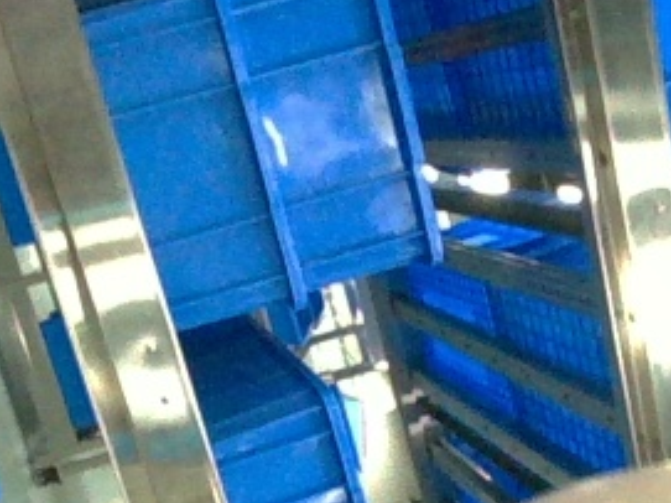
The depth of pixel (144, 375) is 101.9cm.
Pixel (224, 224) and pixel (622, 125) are 43.2cm apart.
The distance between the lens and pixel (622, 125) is 107.2cm.
